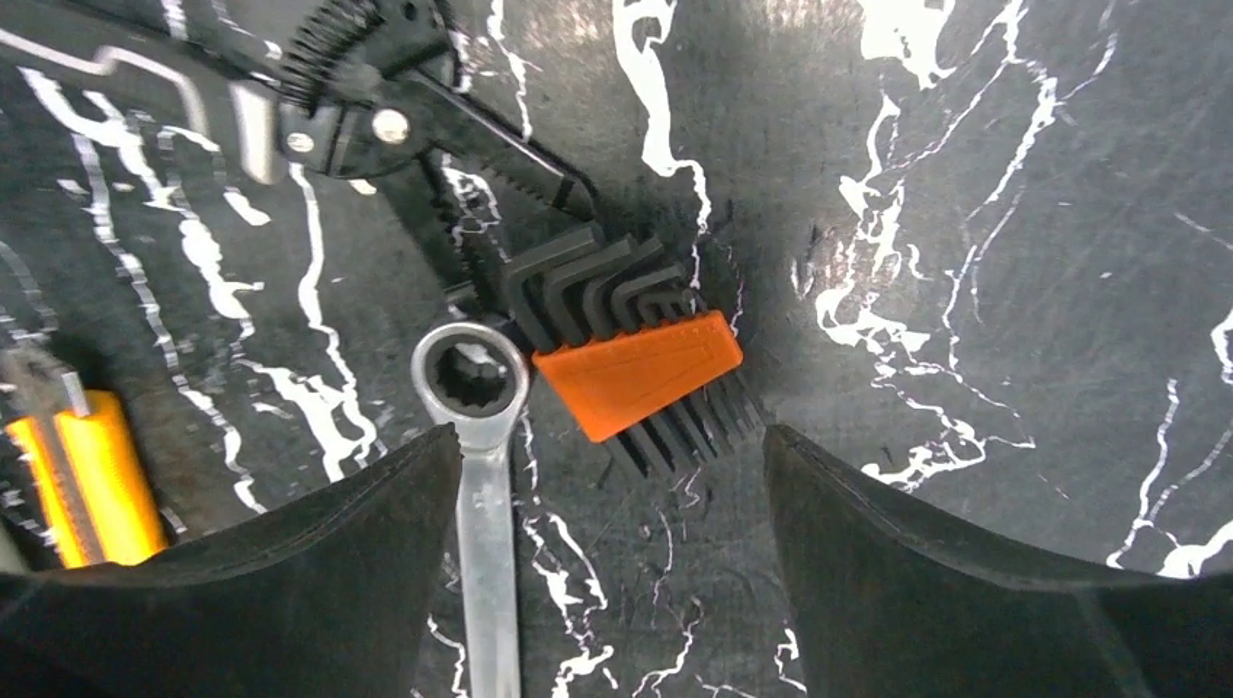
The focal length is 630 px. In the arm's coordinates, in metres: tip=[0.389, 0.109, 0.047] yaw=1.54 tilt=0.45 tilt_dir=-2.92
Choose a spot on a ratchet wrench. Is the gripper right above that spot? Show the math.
Ratchet wrench: pixel (480, 480)
Going straight down, the gripper lands at: (594, 392)
Error right in the picture ≈ -0.035 m
Error up in the picture ≈ -0.034 m
Picture right, in the arm's axes = (cos(yaw), sin(yaw)) = (cos(1.54), sin(1.54)) = (0.031, 1.000)
Picture up, in the arm's axes = (-sin(yaw), cos(yaw)) = (-1.000, 0.031)
Move = error right × picture right + error up × picture up = -0.035 × (0.031, 1.000) + (-0.034) × (-1.000, 0.031) = (0.033, -0.036) m
Goal = tip + move = (0.389, 0.109) + (0.033, -0.036) = (0.422, 0.073) m
Distance to move = √(0.033² + (-0.036)²) = 0.049 m
Lined up (within 0.02 m)? 0.049 ≥ 0.02, so no
